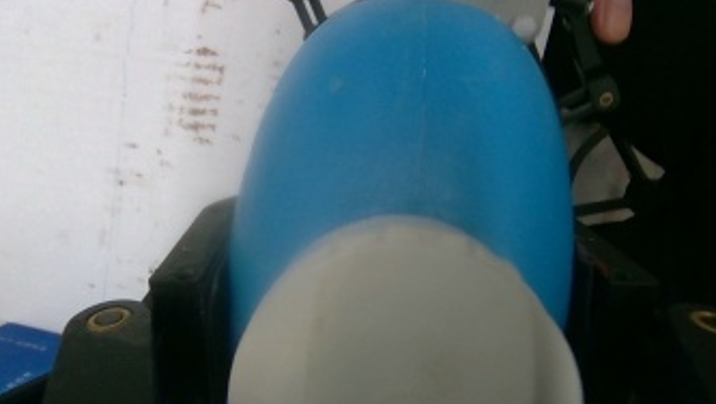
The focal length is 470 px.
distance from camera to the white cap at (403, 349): 5.3 cm
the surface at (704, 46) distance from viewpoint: 42.3 cm
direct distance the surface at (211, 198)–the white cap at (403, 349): 36.0 cm
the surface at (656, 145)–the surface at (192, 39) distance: 44.7 cm
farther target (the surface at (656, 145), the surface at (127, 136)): the surface at (656, 145)
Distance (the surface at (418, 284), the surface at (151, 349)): 3.7 cm
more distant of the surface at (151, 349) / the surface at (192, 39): the surface at (192, 39)
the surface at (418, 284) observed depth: 5.6 cm
